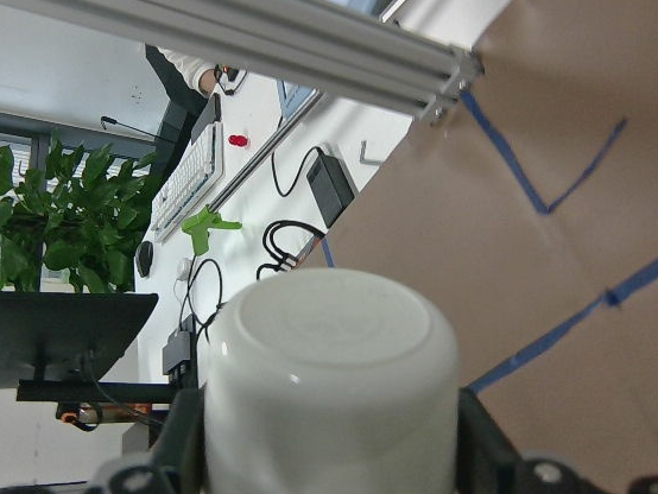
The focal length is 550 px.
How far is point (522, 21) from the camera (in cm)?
43.6
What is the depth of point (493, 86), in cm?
45.3
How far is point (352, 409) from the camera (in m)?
0.104
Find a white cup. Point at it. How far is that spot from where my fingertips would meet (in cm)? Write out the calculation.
Where the fingertips would meet: at (323, 415), depth ≈ 16.0 cm
White cup: at (331, 377), depth ≈ 10.6 cm
Ahead = object depth − fingertip depth = 10.6 − 16.0 = -5.4 cm
Right of the fingertips ≈ -0.2 cm
Down from the fingertips ≈ -2.7 cm
Distance = √(ahead² + right² + down²) = √((-5.4)² + (-0.2)² + (-2.7)²) = 6.0 cm
